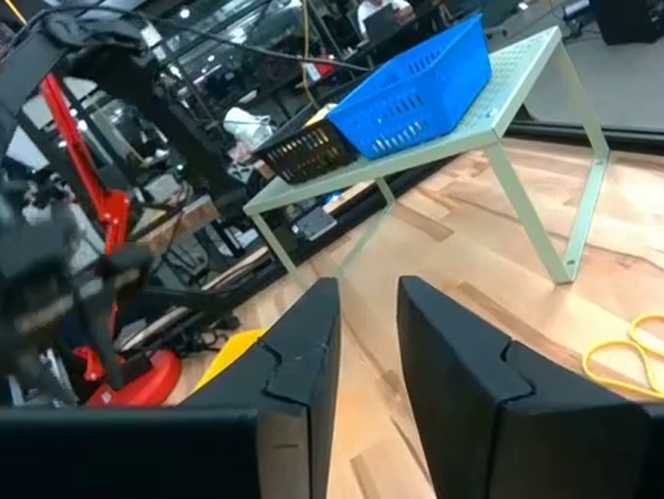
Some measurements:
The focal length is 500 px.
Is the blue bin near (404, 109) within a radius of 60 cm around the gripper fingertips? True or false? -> true
